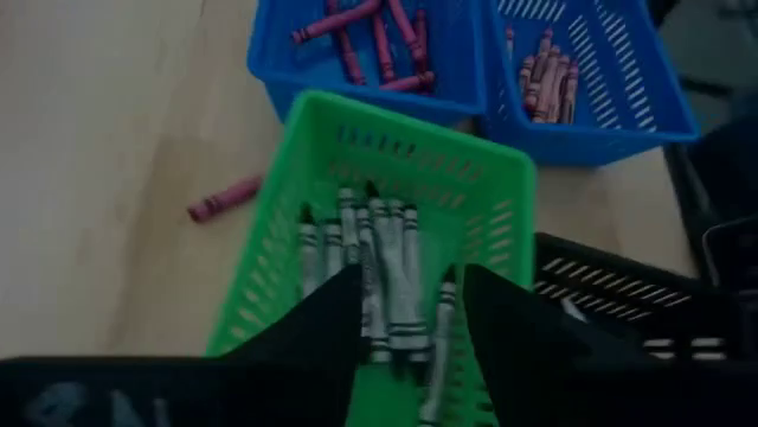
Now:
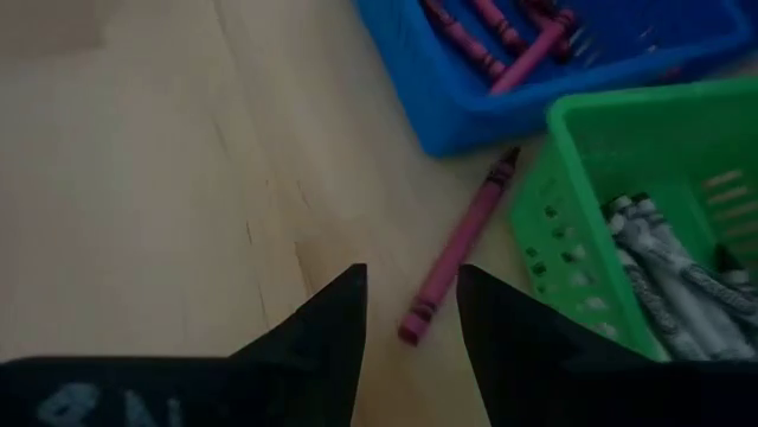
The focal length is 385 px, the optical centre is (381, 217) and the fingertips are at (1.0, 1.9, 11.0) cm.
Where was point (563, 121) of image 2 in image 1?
[299, 101]
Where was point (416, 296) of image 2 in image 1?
[214, 196]
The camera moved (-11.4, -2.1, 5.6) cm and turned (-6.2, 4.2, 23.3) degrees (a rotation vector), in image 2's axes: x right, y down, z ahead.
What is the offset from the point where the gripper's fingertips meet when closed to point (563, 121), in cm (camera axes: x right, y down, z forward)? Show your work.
In image 1: (299, 101)
Lens distortion: small
Corrected for the turn = (299, 101) rotated by (6.2, -4.2, -23.3) degrees = (216, 103)
Parallax in x = 216 - 563 = -347 px
Pixels from centre = 216 - 381 = -165 px
Depth = (focal length * move right - pixels from centre * move ahead) / parallax = (385 * (-11.4) - (-165) * 5.6) / (-347) = (-4389 - (-924)) / (-347) = -3465 / (-347) = 10.0 cm
Right of the camera = (x - centre x) * depth / focal length = (563 - 381) * 10.0 / 385 = 4.7 cm
Down from the camera = (y - centre y) * depth / focal length = (121 - 217) * 10.0 / 385 = -2.5 cm
Offset = (right, down, depth) - fingertips = (4.7, -2.5, 10.0) - (1.0, 1.9, 11.0) = (3.7, -4.4, -1.0) cm
If I closed now, would that point be between the fingertips? no
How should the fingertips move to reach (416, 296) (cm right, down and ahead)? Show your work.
In image 1: (214, 196)
Lens distortion: small
Corrected for the turn = (214, 196) rotated by (6.2, -4.2, -23.3) degrees = (177, 230)
Parallax in x = 177 - 416 = -239 px
Pixels from centre = 177 - 381 = -204 px
Depth = (focal length * move right - pixels from centre * move ahead) / parallax = (385 * (-11.4) - (-204) * 5.6) / (-239) = (-4389 - (-1142.4)) / (-239) = -3246.6 / (-239) = 13.6 cm
Right of the camera = (x - centre x) * depth / focal length = (416 - 381) * 13.6 / 385 = 1.2 cm
Down from the camera = (y - centre y) * depth / focal length = (296 - 217) * 13.6 / 385 = 2.8 cm
Offset = (right, down, depth) - fingertips = (1.2, 2.8, 13.6) - (1.0, 1.9, 11.0) = (0.2, 0.9, 2.6) cm
If I closed now, would that point be between the fingertips? no
